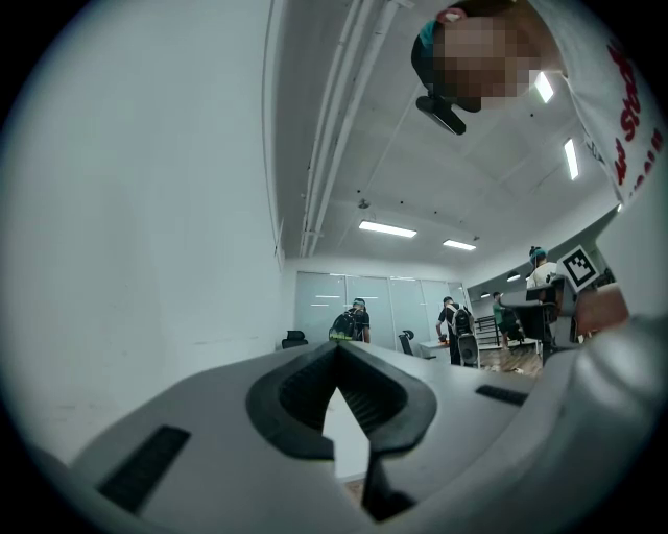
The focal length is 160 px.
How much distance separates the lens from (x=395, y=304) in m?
3.266

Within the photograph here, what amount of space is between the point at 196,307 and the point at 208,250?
0.190 metres

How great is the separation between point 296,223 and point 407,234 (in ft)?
7.148

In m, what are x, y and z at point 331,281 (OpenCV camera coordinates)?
(-0.049, 0.295, 3.167)

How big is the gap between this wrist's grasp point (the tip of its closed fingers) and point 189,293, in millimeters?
489

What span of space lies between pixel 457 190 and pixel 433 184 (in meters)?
0.681

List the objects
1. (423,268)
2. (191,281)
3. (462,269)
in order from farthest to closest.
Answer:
1. (462,269)
2. (423,268)
3. (191,281)

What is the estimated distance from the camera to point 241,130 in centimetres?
48.3

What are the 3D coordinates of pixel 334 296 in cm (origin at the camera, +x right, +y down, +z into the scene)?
(1.4, 59.6, 306.1)

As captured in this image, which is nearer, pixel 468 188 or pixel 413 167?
pixel 413 167

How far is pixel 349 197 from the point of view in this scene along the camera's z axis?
2.880m

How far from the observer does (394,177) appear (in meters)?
2.483

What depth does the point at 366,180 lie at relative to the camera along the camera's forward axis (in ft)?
8.427

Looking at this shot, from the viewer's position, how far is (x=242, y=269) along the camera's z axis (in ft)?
2.700

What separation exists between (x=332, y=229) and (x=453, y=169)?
9.080 ft

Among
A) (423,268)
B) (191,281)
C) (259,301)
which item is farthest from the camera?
(423,268)

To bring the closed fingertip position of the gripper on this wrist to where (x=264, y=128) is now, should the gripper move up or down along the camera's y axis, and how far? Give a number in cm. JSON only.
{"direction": "up", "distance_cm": 84.9}

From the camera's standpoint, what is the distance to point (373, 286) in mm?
3317

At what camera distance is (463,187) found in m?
2.527

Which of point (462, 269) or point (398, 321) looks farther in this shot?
point (462, 269)

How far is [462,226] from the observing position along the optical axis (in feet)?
11.802

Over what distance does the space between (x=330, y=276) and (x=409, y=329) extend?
2078mm

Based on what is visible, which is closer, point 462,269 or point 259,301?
point 259,301

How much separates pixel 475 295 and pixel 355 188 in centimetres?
476.2

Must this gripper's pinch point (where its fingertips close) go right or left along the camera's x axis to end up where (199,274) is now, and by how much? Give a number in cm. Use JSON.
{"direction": "left", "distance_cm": 43.0}

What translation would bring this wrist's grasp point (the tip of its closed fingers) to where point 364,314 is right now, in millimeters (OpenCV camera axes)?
(392, 569, 1860)

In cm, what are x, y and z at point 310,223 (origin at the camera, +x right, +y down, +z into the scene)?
(-34.6, -63.9, 228.2)
